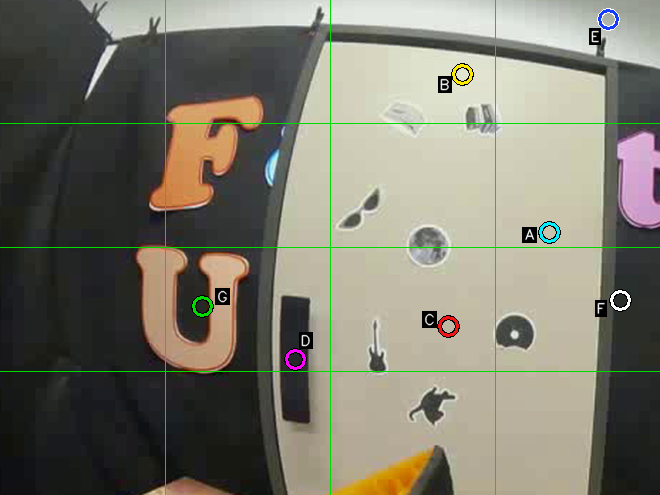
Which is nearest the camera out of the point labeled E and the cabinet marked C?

In the comparison between the point labeled E and the cabinet marked C, the closer to the camera is the cabinet marked C.

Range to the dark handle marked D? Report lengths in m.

The dark handle marked D lies at roughly 0.47 metres from the camera.

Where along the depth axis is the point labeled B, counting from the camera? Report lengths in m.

The point labeled B appears at a camera distance of 0.49 metres.

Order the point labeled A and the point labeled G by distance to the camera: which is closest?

Measured from the camera, the closer of the point labeled A and the point labeled G is the point labeled A.

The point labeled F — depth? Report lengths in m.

Looking through the camera, the point labeled F is about 0.93 metres away.

